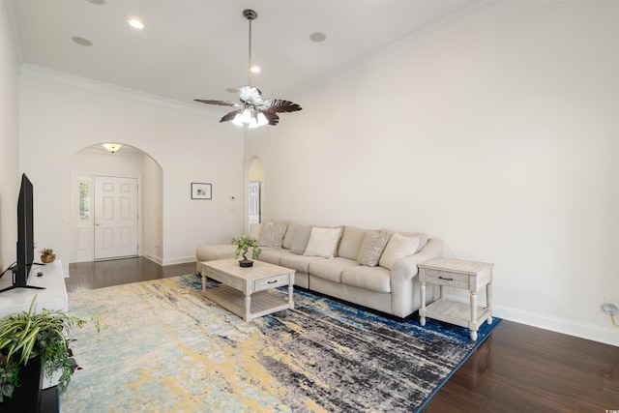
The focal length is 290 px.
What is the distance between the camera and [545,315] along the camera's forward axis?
2.94 m

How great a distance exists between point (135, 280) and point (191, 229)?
178cm

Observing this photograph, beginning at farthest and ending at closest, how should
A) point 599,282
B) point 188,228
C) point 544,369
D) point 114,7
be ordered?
point 188,228
point 114,7
point 599,282
point 544,369

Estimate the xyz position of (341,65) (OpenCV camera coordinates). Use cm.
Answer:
(51, -221, 458)

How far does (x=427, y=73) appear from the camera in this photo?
381 centimetres

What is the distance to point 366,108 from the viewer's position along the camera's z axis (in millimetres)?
4516

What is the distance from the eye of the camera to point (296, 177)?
5.73 meters

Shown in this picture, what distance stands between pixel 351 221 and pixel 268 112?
88.6 inches

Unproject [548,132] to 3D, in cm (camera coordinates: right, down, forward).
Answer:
(239, -74, 292)

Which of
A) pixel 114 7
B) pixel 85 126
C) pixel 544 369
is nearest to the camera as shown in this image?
pixel 544 369

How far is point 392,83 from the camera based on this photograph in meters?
4.18

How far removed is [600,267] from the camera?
2664 millimetres

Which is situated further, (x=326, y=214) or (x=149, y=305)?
(x=326, y=214)

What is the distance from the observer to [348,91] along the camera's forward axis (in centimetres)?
476

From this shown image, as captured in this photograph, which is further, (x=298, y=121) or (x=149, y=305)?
(x=298, y=121)

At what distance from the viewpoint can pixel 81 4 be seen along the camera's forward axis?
3154mm

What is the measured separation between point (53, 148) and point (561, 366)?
6994 mm

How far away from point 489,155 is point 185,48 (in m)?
4.15

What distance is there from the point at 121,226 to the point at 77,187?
49.4 inches

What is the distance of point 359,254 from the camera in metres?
3.92

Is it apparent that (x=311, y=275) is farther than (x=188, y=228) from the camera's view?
No

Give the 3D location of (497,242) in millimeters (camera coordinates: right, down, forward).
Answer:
(2080, 396, 3229)

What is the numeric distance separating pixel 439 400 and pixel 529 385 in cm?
73
